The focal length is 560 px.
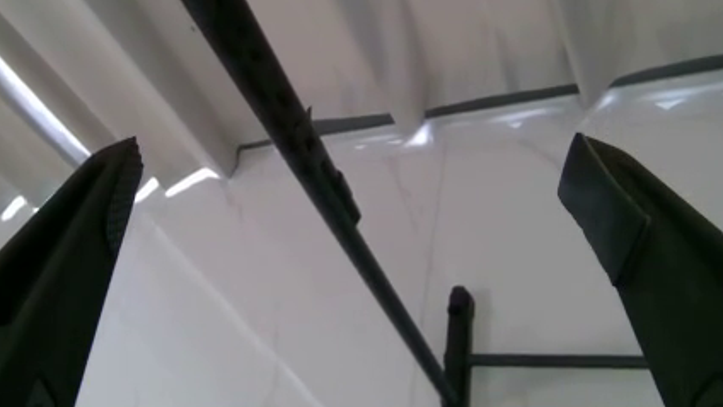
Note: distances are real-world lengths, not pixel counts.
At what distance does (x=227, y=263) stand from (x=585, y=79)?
0.886 meters

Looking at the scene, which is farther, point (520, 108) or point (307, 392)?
point (520, 108)

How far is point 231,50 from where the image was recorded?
1.432 ft

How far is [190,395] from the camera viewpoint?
3.580 feet

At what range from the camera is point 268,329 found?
1.124 meters

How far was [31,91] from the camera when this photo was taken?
1.368 m

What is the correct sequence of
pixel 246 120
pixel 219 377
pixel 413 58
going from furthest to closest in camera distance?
pixel 246 120 > pixel 413 58 > pixel 219 377

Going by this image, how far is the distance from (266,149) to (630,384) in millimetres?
1011

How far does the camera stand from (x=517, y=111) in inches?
49.74

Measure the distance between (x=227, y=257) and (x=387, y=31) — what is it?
0.643 m

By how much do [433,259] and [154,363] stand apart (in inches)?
25.18

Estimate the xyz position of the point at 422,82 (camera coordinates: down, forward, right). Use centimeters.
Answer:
(-28.5, 130.1, 13.9)

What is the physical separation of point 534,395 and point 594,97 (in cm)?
64.9

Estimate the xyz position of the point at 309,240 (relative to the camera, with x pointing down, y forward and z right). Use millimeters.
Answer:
(83, 1242, -120)

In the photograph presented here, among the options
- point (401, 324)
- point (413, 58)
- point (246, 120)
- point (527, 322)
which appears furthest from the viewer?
point (246, 120)

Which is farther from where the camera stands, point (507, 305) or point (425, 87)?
point (425, 87)

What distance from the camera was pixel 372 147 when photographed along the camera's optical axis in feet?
4.522

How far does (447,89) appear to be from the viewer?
4.309ft

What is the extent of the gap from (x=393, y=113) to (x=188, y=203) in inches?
24.36

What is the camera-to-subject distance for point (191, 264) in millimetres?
1334

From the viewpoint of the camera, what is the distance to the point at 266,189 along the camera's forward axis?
1410mm

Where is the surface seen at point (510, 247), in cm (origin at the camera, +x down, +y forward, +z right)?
(8.0, 105.3, 27.1)

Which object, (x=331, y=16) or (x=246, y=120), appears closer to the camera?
(x=331, y=16)
